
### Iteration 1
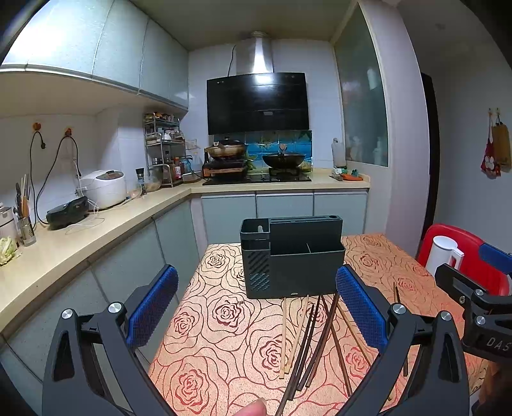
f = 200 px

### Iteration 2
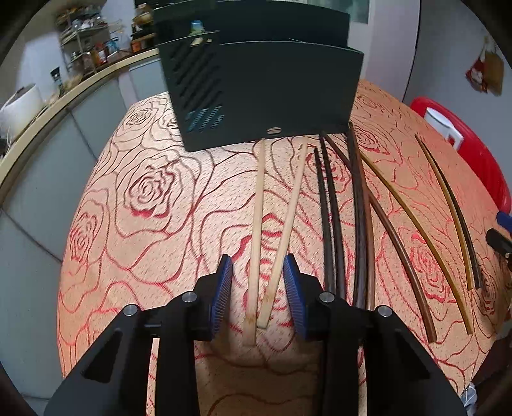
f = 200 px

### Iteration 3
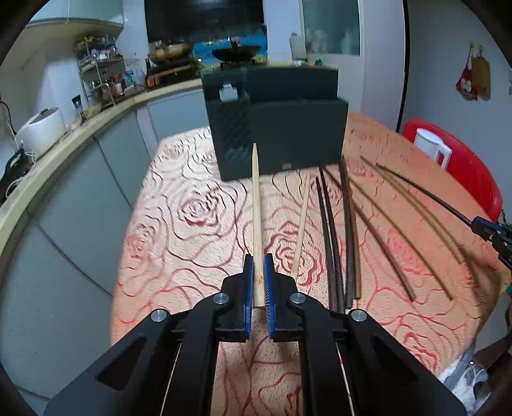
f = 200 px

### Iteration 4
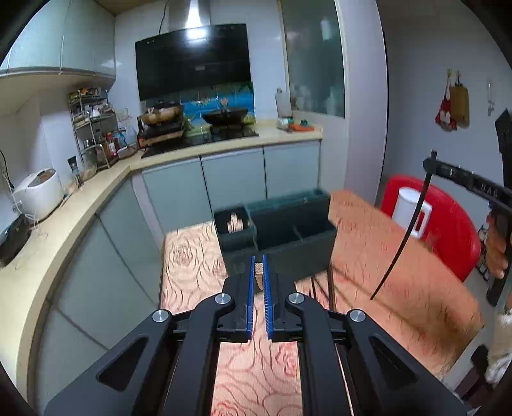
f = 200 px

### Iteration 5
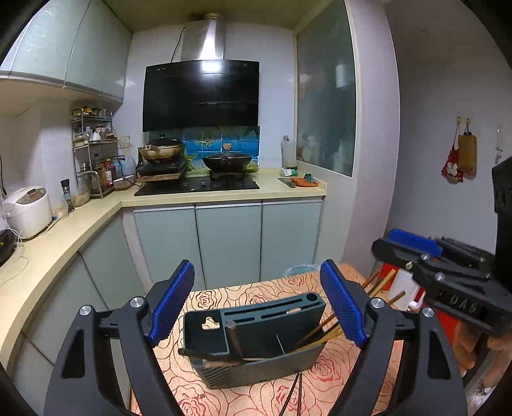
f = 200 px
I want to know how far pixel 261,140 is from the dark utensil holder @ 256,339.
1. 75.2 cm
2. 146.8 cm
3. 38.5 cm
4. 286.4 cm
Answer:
2
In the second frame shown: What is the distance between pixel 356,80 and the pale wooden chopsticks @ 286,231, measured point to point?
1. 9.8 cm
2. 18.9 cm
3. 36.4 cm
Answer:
2
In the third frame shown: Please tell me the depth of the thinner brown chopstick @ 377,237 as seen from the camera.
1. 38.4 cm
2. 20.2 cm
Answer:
2
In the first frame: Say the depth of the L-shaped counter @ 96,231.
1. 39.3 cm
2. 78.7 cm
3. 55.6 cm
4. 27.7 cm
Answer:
3
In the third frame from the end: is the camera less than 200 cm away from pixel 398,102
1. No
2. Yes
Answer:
2
